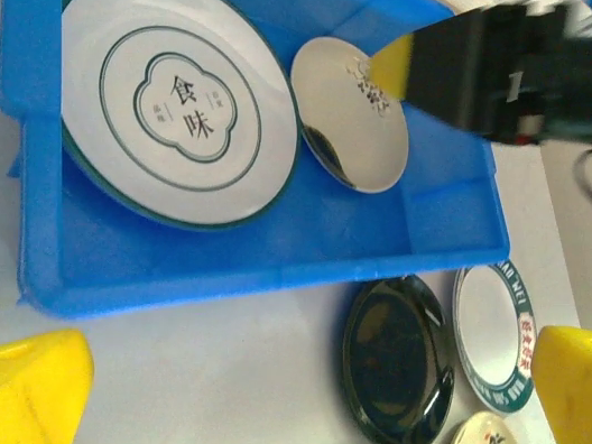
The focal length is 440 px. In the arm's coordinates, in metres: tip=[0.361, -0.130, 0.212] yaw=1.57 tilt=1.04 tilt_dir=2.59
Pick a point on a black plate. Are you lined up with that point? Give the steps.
Black plate: at (398, 361)
Where the gripper would land if it went straight down: (66, 358)
Gap right in the image ≈ 0.264 m
Gap up in the image ≈ -0.002 m
Image right, in the arm's axes = (cos(yaw), sin(yaw)) = (cos(1.57), sin(1.57)) = (0.001, 1.000)
Image up, in the arm's axes = (-sin(yaw), cos(yaw)) = (-1.000, 0.001)
Move = gap right × image right + gap up × image up = 0.264 × (0.001, 1.000) + (-0.002) × (-1.000, 0.001) = (0.002, 0.264) m
New position = tip + move = (0.361, -0.130) + (0.002, 0.264) = (0.363, 0.134) m
Length of the move = √(0.002² + 0.264²) = 0.264 m
Lined up (within 0.02 m)? 0.264 ≥ 0.02, so no
